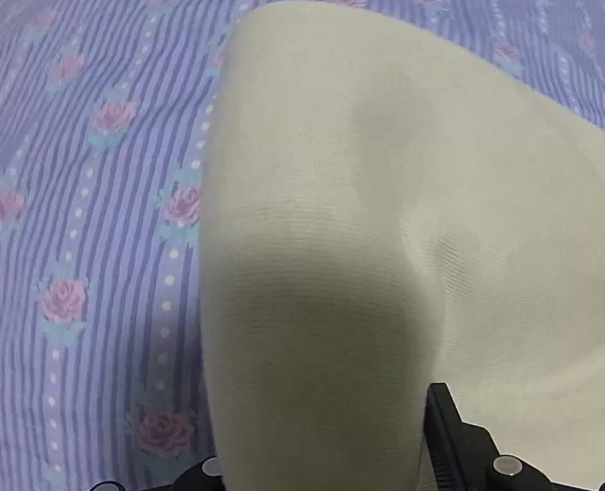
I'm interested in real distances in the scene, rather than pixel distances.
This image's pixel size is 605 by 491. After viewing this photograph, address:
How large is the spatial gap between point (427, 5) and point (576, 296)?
186 mm

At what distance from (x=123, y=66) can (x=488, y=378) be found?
22.0 cm

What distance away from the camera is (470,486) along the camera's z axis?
62 millimetres

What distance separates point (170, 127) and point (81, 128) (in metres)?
0.049

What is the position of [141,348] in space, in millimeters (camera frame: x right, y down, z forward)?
(-61, 36, 131)

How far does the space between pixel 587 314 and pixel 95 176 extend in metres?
0.227

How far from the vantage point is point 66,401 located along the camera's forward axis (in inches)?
4.81

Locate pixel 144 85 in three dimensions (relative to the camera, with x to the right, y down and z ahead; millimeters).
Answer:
(-78, -78, 164)

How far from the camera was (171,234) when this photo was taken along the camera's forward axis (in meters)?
0.144

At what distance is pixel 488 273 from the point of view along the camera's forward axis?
0.129 m

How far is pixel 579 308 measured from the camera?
13.6cm

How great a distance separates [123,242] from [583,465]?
22.2cm

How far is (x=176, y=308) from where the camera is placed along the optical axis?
0.136 metres

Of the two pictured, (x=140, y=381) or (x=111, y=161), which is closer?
(x=140, y=381)

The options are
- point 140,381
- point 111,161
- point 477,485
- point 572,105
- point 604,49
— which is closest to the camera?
point 477,485

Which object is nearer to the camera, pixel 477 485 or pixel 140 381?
pixel 477 485

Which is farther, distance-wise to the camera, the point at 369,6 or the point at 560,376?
the point at 369,6

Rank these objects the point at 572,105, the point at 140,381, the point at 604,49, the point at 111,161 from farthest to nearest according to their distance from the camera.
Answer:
the point at 604,49 > the point at 572,105 > the point at 111,161 > the point at 140,381

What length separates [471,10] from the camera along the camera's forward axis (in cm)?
20.1

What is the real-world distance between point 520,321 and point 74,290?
0.178 metres

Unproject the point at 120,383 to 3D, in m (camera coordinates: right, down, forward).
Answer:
(-0.070, 0.048, 0.127)

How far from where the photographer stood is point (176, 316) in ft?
0.443

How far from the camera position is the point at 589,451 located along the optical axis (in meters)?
0.120
